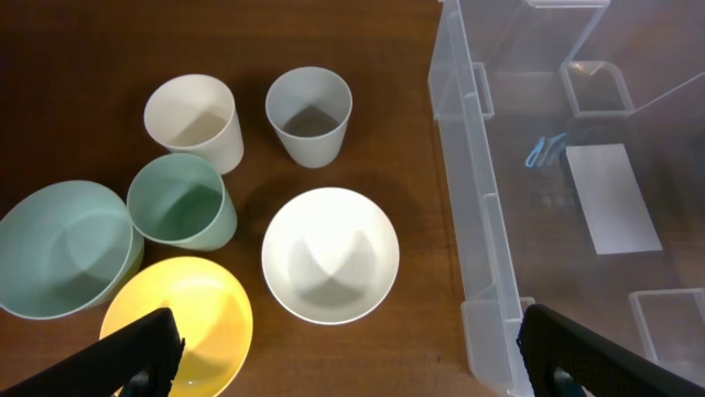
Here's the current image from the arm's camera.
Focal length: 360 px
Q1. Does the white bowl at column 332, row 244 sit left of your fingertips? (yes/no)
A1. yes

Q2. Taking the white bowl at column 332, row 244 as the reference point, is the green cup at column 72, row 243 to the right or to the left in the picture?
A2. left

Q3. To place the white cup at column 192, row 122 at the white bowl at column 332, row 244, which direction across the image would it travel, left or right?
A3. right

